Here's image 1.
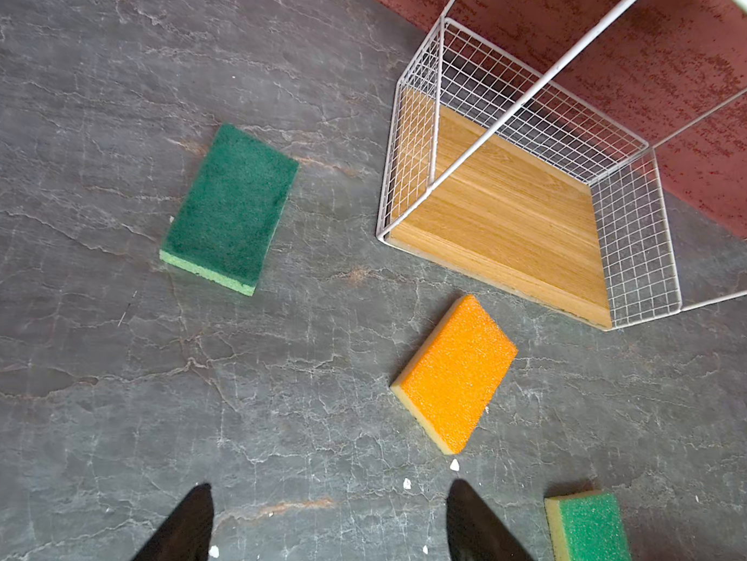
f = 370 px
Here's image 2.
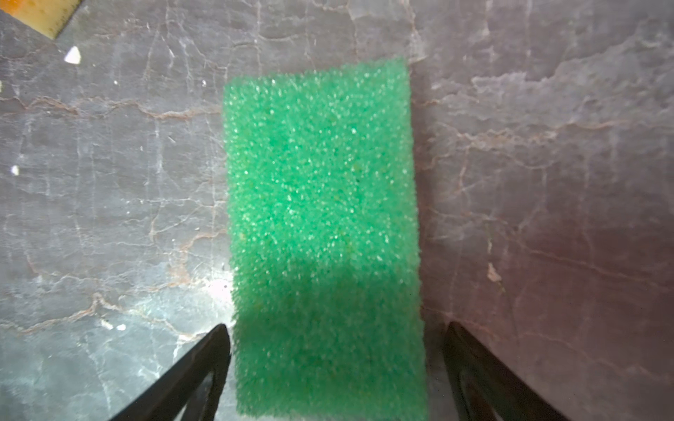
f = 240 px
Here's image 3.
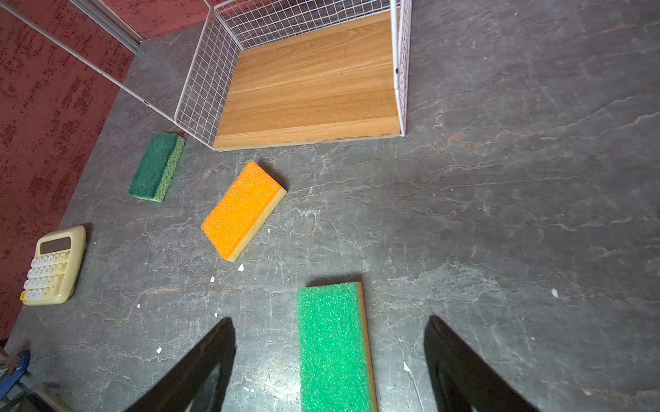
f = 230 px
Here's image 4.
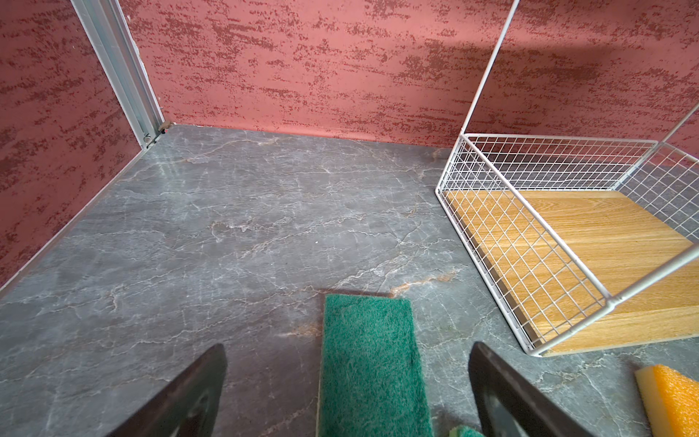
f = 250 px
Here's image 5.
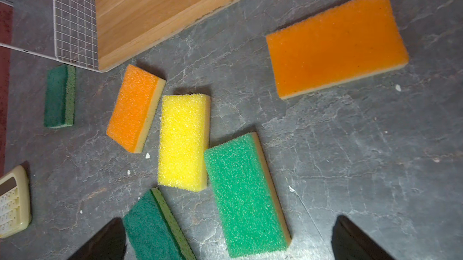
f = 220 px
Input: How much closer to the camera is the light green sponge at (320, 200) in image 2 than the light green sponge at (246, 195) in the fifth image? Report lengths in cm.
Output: 15.8 cm
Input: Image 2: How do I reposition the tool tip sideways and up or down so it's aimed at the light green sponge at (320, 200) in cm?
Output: 0.3 cm left / 5.2 cm up
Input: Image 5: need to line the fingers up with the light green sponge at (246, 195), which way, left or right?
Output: right
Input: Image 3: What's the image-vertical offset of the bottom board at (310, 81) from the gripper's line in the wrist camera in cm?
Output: 8.0 cm up
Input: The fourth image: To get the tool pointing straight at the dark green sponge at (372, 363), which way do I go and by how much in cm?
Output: 1.9 cm right / 6.8 cm down
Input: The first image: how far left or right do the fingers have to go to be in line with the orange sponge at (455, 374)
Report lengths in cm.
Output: 10.7 cm right
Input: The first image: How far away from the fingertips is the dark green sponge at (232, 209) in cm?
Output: about 22.3 cm
